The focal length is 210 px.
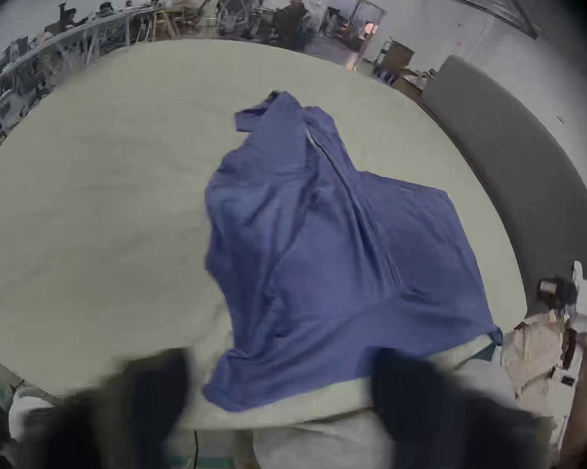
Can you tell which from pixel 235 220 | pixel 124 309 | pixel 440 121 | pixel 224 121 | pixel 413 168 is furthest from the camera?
pixel 440 121

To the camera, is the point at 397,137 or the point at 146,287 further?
the point at 397,137

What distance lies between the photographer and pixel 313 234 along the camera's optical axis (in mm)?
275

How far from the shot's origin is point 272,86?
504 millimetres

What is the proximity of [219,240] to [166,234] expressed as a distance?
0.215 ft

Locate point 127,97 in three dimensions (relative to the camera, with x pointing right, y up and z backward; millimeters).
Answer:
(-393, 354, -335)

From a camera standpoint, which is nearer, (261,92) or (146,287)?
(146,287)

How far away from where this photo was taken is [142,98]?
34.4 centimetres

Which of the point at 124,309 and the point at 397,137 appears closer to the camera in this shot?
the point at 124,309

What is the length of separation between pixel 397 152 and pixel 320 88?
33.7 cm

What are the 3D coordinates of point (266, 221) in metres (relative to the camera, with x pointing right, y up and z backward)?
(-0.033, 0.015, -0.252)

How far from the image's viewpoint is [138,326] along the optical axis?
159mm

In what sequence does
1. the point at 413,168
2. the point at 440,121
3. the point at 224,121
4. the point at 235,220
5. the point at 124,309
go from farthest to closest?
the point at 440,121 → the point at 413,168 → the point at 224,121 → the point at 235,220 → the point at 124,309

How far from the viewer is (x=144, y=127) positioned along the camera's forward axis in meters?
0.293

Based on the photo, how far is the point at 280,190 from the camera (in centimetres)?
28.9

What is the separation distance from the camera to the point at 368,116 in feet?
1.909

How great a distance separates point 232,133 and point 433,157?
678 mm

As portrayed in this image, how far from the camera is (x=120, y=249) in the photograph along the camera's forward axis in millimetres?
188

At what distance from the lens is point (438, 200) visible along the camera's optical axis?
0.425m

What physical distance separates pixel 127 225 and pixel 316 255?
24.1cm

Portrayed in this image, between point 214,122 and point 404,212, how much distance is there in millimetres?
395

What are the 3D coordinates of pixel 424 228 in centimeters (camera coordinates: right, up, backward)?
(25.8, 1.7, -36.7)

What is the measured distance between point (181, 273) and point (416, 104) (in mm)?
1670
